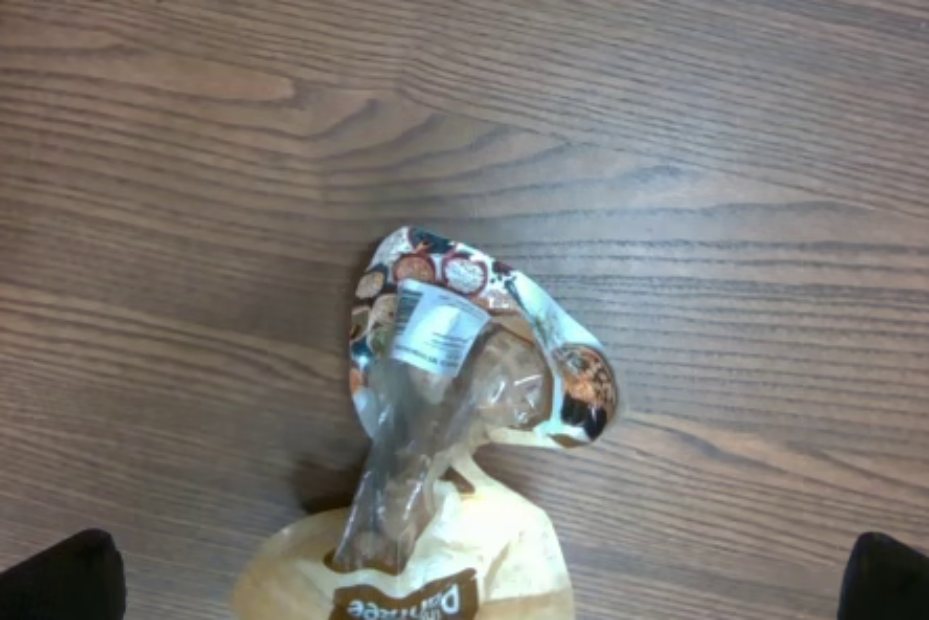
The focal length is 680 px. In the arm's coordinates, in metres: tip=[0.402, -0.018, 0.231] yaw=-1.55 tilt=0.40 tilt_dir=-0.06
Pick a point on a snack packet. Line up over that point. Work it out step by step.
Snack packet: pixel (406, 591)
Spot straight below the gripper: (454, 385)
Offset right in the image: about -0.021 m
Offset up in the image: about -0.089 m
Image right, in the arm's axes = (cos(yaw), sin(yaw)) = (cos(-1.55), sin(-1.55)) = (0.021, -1.000)
Image up, in the arm's axes = (-sin(yaw), cos(yaw)) = (1.000, 0.021)
Move = offset right * image right + offset up * image up = -0.021 * (0.021, -1.000) + (-0.089) * (1.000, 0.021) = (-0.089, 0.019) m
New position = tip + move = (0.402, -0.018) + (-0.089, 0.019) = (0.313, 0.001) m
Distance to move = sqrt((-0.089)^2 + 0.019^2) = 0.091 m
Lined up to begin with (within 0.02 m)? 0.091 >= 0.02, so no
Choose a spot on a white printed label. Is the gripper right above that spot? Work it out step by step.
White printed label: pixel (438, 325)
Spot straight below the gripper: (454, 385)
Offset right in the image: about -0.007 m
Offset up in the image: about 0.025 m
Image right, in the arm's axes = (cos(yaw), sin(yaw)) = (cos(-1.55), sin(-1.55)) = (0.021, -1.000)
Image up, in the arm's axes = (-sin(yaw), cos(yaw)) = (1.000, 0.021)
Move = offset right * image right + offset up * image up = -0.007 * (0.021, -1.000) + 0.025 * (1.000, 0.021) = (0.025, 0.008) m
New position = tip + move = (0.402, -0.018) + (0.025, 0.008) = (0.427, -0.010) m
Distance to move = sqrt(0.025^2 + 0.008^2) = 0.026 m
Lined up (within 0.02 m)? 0.026 >= 0.02, so no
